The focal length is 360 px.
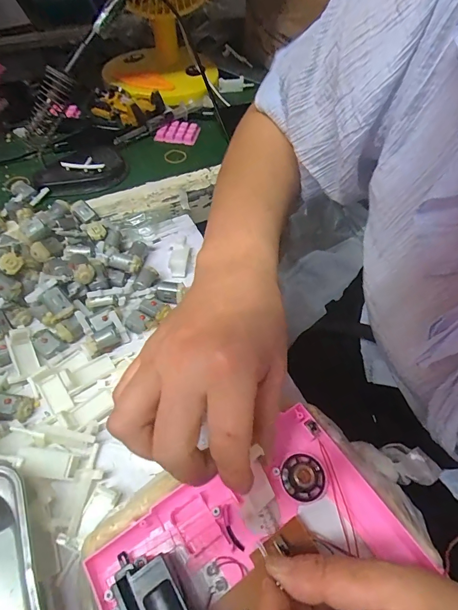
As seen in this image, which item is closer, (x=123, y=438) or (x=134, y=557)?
(x=123, y=438)

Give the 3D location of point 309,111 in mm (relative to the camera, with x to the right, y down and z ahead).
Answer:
(63, -151, 280)

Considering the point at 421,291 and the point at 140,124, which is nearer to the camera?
the point at 421,291

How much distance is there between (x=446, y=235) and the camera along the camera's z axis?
21.0 cm

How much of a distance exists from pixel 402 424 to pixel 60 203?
0.42 meters

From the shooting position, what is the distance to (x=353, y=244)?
31.33 inches

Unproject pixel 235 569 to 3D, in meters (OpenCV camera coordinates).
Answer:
(0.004, 0.155, 0.210)

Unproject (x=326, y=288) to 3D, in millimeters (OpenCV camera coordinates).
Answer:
(222, -38, 812)

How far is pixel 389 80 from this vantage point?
0.21 m

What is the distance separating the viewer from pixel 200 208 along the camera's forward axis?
454mm

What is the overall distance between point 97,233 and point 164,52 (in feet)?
1.58

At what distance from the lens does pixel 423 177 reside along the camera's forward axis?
0.21 m

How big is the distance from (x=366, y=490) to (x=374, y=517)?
1.6 centimetres

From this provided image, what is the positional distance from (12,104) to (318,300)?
2.175 feet

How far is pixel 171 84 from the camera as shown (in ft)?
1.86

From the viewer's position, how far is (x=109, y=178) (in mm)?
452

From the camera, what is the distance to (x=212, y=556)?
0.21 m

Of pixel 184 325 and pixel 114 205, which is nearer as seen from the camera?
pixel 184 325

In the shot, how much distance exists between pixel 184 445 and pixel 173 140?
1.550ft

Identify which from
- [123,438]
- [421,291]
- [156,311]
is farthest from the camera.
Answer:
[156,311]

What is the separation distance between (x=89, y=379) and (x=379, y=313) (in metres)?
0.24

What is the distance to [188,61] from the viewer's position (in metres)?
0.72

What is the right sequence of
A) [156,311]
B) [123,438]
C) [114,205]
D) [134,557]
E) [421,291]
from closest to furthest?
1. [123,438]
2. [134,557]
3. [421,291]
4. [156,311]
5. [114,205]
